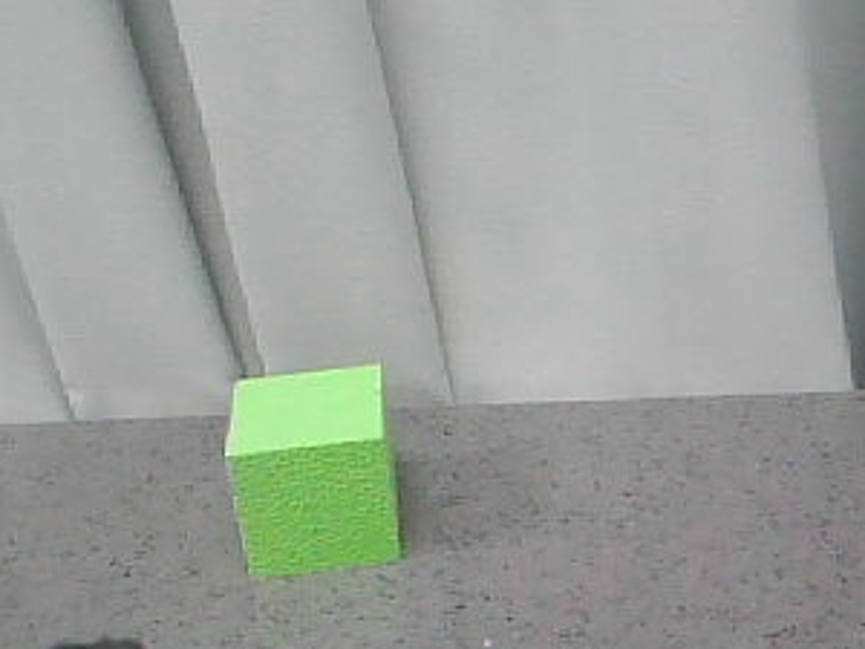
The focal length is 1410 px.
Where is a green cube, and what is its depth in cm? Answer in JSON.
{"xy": [307, 439], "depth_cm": 54.9}
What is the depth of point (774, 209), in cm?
64.5
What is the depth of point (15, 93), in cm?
60.9
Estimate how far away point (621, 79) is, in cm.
62.4
